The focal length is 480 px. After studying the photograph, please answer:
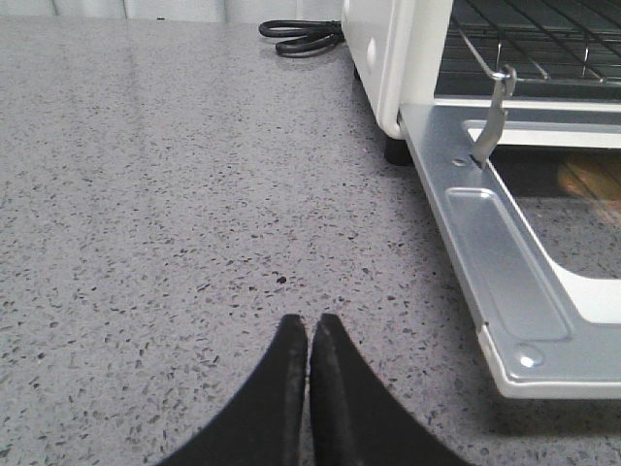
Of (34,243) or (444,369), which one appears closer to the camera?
(444,369)

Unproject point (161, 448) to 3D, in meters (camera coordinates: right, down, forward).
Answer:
(-0.043, 0.067, 0.138)

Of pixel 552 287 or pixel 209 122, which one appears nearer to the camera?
pixel 552 287

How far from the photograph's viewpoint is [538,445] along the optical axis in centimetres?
14.3

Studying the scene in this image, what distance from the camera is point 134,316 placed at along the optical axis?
177 mm

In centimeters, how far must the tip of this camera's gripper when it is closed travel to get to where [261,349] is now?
5.6

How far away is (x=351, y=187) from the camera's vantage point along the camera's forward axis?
0.257 metres

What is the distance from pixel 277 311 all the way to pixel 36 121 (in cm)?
22.5

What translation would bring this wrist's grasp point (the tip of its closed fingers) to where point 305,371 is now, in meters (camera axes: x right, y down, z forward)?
(-0.001, -0.004, -0.029)

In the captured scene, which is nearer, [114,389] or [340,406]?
[340,406]

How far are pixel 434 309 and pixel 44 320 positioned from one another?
0.145 m

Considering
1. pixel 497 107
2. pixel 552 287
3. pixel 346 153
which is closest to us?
pixel 552 287

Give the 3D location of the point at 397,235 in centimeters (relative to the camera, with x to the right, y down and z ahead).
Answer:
(4.0, 1.0, 22.4)

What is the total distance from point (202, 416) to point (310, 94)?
0.271 metres

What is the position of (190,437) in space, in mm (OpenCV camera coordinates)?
(-35, 65, 141)

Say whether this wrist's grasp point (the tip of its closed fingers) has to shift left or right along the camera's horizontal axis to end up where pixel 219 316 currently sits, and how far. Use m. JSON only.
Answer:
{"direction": "left", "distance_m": 0.034}

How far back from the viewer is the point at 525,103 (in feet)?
0.833

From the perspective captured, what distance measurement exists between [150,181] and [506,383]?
19.9 centimetres

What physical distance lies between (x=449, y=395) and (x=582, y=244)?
11.4 cm

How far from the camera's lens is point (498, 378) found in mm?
123

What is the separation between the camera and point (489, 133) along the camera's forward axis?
19.9 cm

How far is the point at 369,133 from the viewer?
31.3cm

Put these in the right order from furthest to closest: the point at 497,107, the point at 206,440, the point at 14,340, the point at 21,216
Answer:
the point at 21,216
the point at 497,107
the point at 14,340
the point at 206,440

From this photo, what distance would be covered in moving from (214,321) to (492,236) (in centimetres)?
10.4

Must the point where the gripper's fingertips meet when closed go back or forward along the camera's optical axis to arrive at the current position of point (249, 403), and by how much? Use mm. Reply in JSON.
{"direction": "back", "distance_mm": 41}

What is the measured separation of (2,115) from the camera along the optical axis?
1.026 feet

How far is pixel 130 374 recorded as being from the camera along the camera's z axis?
15.7 cm
